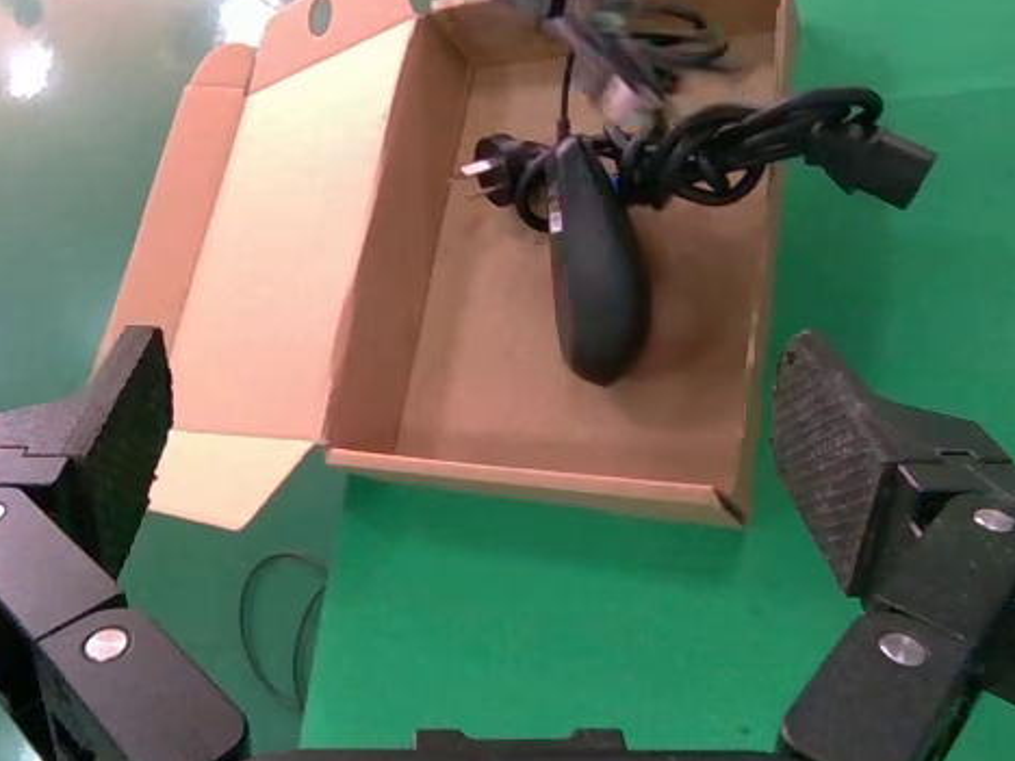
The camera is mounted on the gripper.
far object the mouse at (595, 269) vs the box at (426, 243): The box.
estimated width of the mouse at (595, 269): 1.4 inches.
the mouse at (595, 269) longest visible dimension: 3.7 inches.
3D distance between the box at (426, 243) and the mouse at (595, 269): 5.0 inches.
